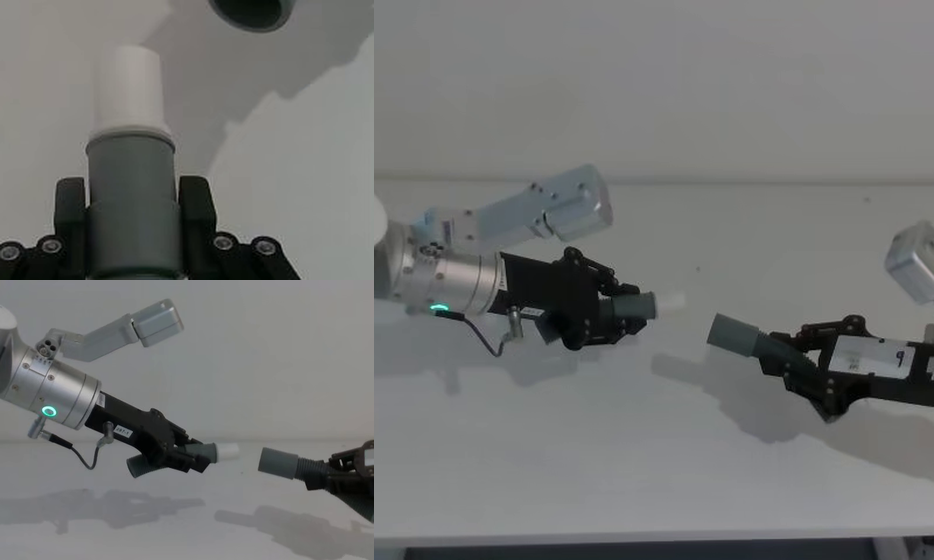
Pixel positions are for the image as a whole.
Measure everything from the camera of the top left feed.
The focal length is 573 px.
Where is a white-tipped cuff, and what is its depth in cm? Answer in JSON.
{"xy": [128, 147], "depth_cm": 14.4}
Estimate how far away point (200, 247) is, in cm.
13.9
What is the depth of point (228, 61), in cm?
26.7
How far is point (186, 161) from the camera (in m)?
0.243
